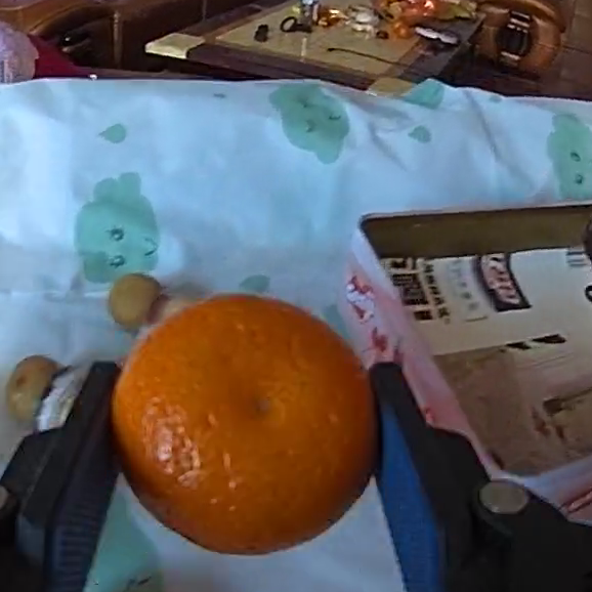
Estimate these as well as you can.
Question: i wonder if the larger orange is wider than 1 in
A. Yes
B. No
Answer: A.

Question: Camera-to-larger orange range?
A. 2 in
B. 4 in
Answer: B.

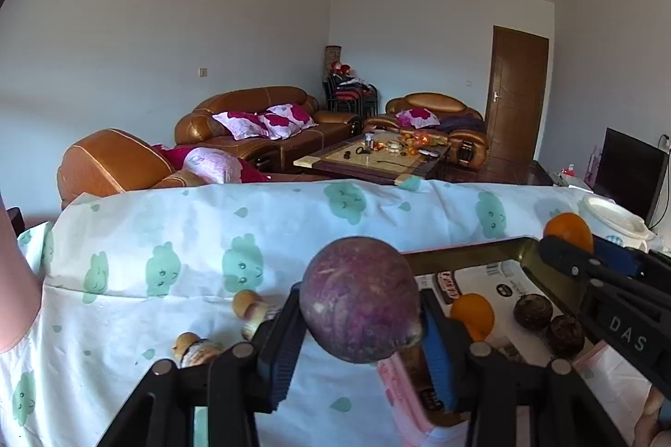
Question: i wonder if the purple fruit is wider than 0.71 in
A. Yes
B. No
Answer: A.

Question: Camera-to-orange at (568, 226) range?
A. 2 in
B. 10 in
C. 6 in
D. 3 in
Answer: C.

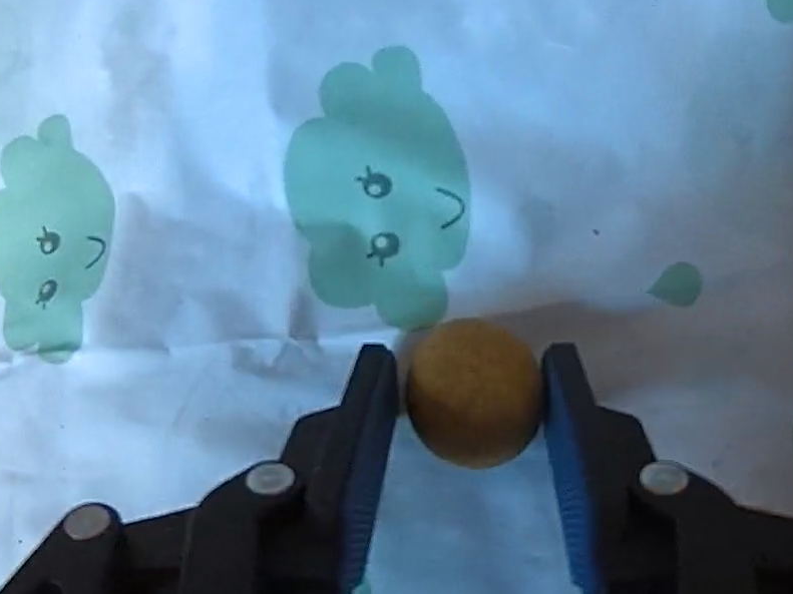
Question: i wonder if the small round brown-yellow fruit at (474, 394) is wider than 2 in
A. Yes
B. No
Answer: B.

Question: Camera-to-small round brown-yellow fruit at (474, 394) range?
A. 9 in
B. 4 in
Answer: B.

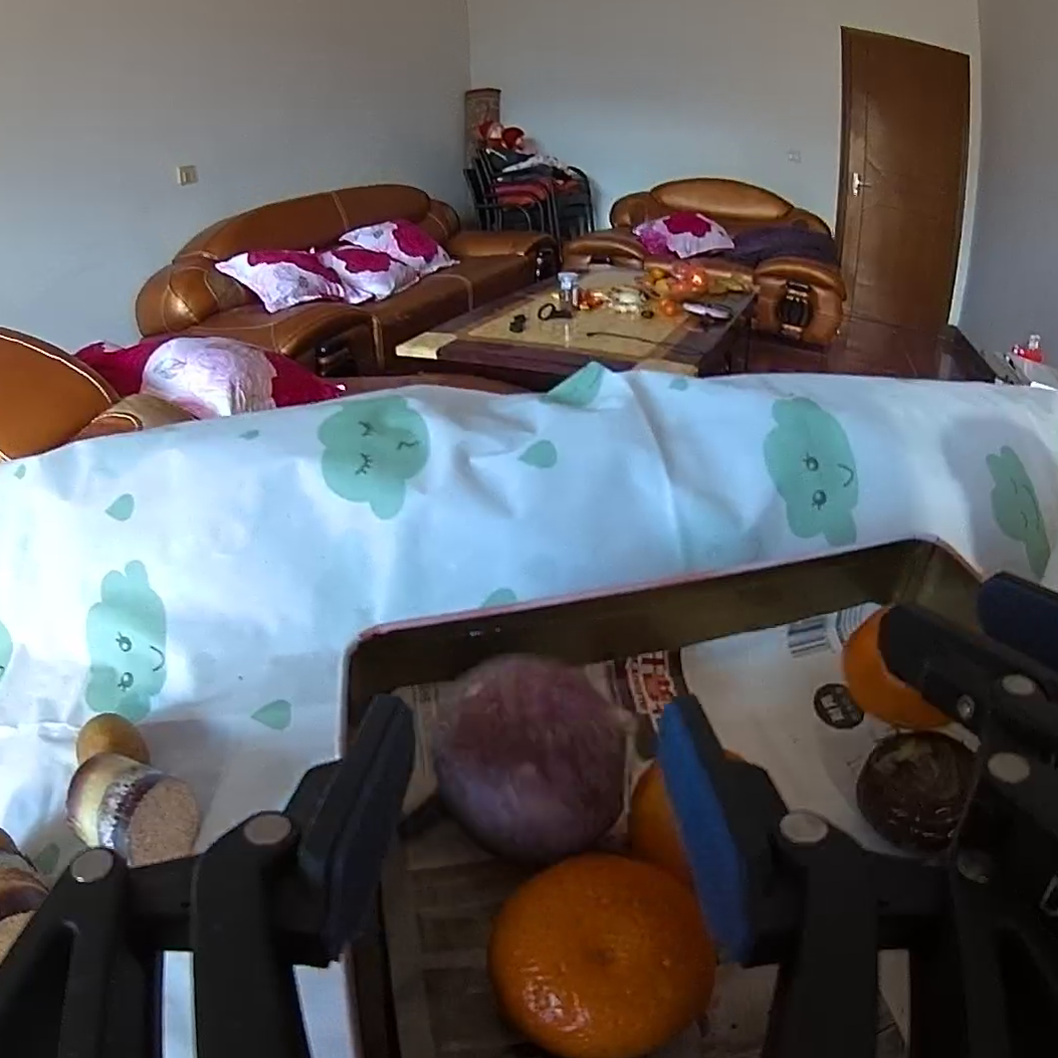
Question: Camera-to-purple fruit range?
A. 3 in
B. 5 in
Answer: B.

